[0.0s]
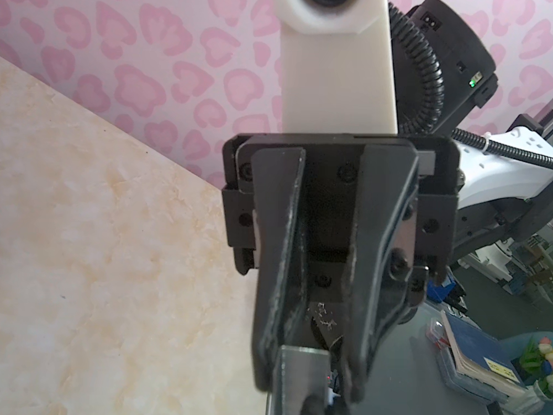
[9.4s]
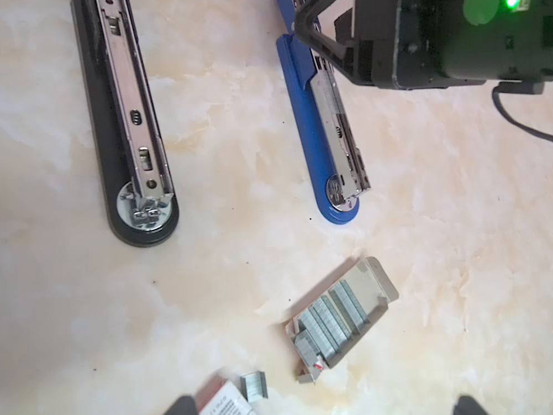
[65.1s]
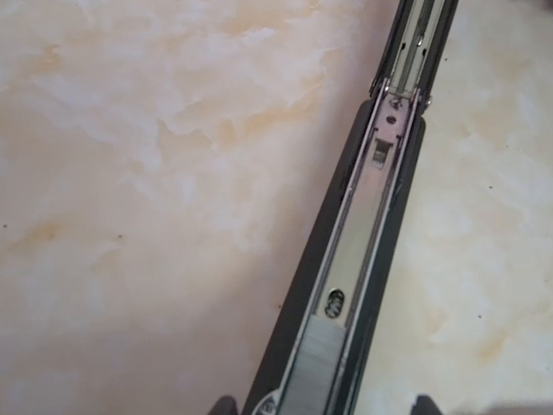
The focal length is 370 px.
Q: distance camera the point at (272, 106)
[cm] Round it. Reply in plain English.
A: I'd estimate 17 cm.
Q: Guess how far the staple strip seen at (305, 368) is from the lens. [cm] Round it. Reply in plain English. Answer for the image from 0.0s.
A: The depth is 9 cm.
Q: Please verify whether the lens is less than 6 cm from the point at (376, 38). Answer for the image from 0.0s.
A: No
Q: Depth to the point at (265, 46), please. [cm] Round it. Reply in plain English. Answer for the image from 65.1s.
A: That's 18 cm.
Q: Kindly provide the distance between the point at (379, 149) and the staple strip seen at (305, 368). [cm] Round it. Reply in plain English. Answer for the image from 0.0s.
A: 8 cm
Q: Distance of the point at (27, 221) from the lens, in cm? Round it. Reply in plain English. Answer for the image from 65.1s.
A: About 15 cm.
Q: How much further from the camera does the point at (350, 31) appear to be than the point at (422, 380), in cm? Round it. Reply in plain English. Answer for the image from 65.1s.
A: Approximately 5 cm.
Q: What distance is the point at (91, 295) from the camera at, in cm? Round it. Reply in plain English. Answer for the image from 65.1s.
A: Estimated at 15 cm.
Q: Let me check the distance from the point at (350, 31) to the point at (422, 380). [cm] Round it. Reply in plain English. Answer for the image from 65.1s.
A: About 16 cm.
